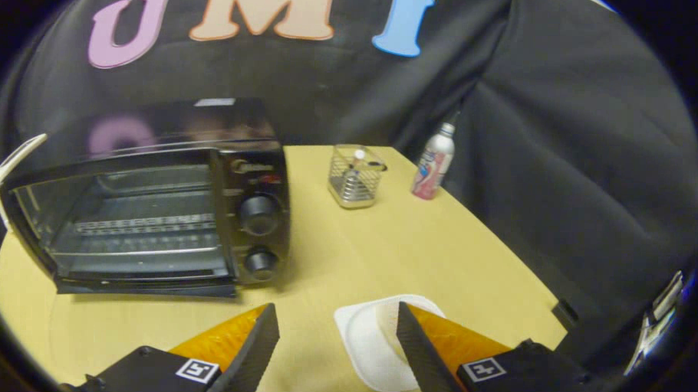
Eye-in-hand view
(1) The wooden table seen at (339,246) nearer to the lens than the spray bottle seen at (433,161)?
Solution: yes
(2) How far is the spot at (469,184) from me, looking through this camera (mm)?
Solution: 925 millimetres
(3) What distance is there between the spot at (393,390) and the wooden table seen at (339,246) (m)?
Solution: 0.245 metres
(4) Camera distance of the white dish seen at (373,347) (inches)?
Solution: 8.8 inches
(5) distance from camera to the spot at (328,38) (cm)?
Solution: 53.7 centimetres
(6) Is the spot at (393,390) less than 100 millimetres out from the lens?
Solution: no
